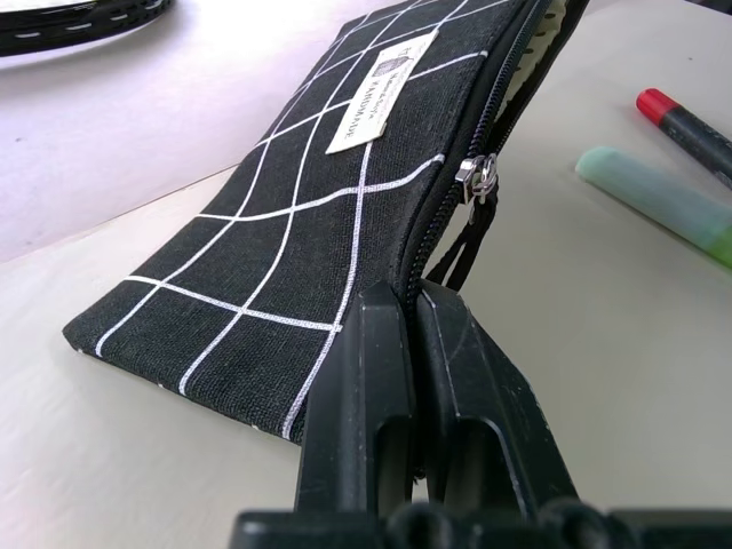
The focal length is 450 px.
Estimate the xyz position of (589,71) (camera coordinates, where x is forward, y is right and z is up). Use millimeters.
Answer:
(333, 167, 152)

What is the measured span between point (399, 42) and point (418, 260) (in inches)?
4.75

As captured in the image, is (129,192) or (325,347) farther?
(129,192)

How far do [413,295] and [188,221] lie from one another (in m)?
0.118

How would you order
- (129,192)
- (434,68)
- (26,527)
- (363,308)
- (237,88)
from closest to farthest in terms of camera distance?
1. (363,308)
2. (26,527)
3. (434,68)
4. (129,192)
5. (237,88)

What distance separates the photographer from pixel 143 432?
0.392 feet

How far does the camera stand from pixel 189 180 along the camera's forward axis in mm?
191

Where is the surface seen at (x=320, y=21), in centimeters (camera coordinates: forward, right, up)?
(30.8, -3.1, 17.5)

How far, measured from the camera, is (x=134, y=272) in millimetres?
155

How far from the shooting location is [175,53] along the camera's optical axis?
253 millimetres

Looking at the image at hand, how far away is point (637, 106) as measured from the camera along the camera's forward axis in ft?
0.993

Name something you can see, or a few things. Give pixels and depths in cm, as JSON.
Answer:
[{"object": "grid pouch", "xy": [286, 240], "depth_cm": 14.3}, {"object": "white label", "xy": [379, 92], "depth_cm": 15.5}]

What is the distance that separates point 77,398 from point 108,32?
8.51 inches

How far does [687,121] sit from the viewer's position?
0.887 ft

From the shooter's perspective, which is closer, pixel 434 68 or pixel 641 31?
pixel 434 68

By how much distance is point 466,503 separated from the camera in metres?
0.063

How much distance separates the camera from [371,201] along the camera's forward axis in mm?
125
